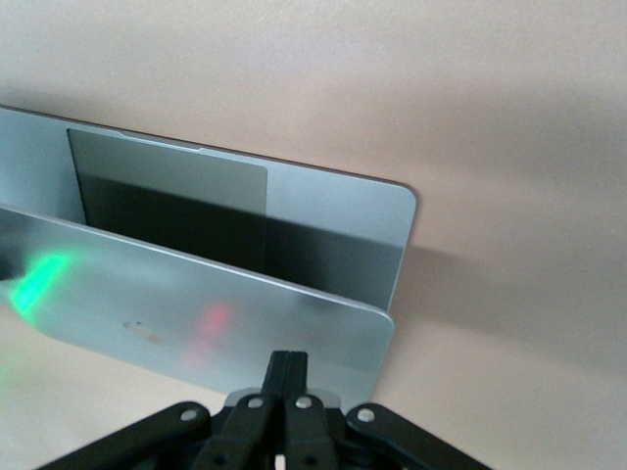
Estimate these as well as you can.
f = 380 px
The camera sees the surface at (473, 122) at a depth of 183 millimeters.
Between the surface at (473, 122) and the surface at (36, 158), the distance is 279 millimeters.
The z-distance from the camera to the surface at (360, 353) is 185 millimeters.
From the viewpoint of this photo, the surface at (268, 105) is 205 millimeters away.
